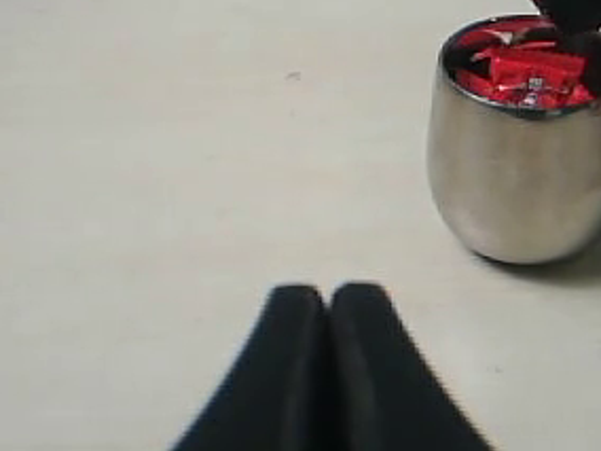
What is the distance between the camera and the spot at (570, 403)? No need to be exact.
0.36 m
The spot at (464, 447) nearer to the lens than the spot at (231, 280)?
Yes
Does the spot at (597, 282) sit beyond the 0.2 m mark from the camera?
Yes
